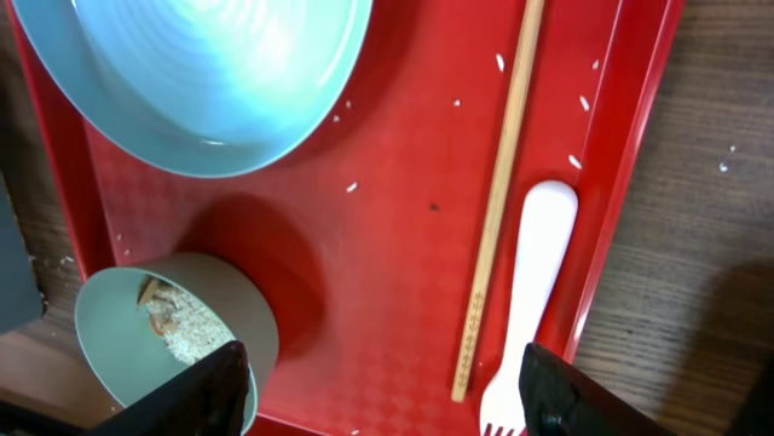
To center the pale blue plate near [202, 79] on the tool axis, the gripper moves 3.6 inches to the left and 2.1 inches up.
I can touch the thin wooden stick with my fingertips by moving 2.2 inches to the right, 2.3 inches up and 3.7 inches forward.
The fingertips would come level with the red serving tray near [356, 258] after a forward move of 4.4 inches.
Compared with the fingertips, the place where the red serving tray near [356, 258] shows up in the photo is higher.
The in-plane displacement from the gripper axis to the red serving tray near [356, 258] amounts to 0.6 inches to the left and 1.4 inches down.
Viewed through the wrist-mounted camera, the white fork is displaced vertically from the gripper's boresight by 0.1 inches up.
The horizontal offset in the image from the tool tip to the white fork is 2.8 inches to the right.
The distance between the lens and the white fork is 6.6 inches.
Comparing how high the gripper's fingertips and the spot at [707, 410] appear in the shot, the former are higher.
